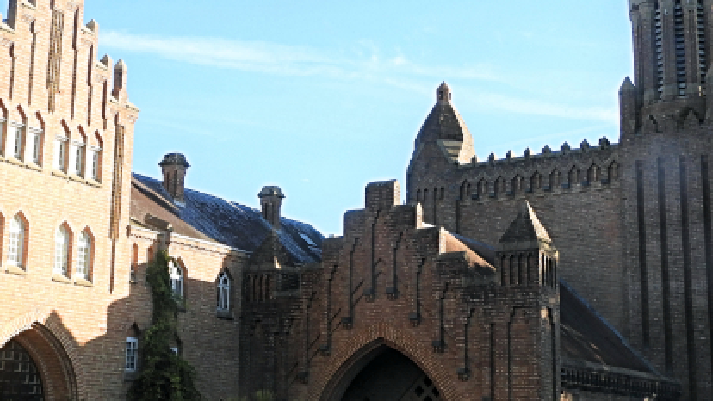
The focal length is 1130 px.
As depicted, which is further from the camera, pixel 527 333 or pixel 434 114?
pixel 434 114

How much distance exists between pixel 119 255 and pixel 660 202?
20631mm

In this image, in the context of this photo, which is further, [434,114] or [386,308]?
[434,114]

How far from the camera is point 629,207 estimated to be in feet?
142

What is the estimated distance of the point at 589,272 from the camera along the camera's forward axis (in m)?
44.2

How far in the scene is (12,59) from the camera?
31.6 meters

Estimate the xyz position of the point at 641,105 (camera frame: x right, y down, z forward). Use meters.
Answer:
(11.24, -3.74, 45.05)

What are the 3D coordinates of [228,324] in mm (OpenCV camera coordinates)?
(-4388, 4239, 38610)

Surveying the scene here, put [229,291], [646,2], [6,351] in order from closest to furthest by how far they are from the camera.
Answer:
1. [6,351]
2. [229,291]
3. [646,2]

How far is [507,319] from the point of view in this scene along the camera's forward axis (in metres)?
33.2

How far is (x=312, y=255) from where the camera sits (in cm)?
4650

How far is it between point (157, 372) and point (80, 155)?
6971mm

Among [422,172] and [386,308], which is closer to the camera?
[386,308]

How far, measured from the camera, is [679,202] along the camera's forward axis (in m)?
42.4

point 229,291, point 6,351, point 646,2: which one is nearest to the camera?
point 6,351

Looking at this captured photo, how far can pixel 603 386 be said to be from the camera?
35533mm

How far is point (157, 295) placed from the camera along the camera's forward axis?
35.5 metres

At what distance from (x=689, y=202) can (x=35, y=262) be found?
78.8ft

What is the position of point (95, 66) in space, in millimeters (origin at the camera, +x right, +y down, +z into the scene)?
(-7990, -4113, 34484)

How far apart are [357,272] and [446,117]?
49.5 ft

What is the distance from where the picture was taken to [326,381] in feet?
121

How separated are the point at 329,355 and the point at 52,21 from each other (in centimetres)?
1370

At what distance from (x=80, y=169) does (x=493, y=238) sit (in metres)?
18.8
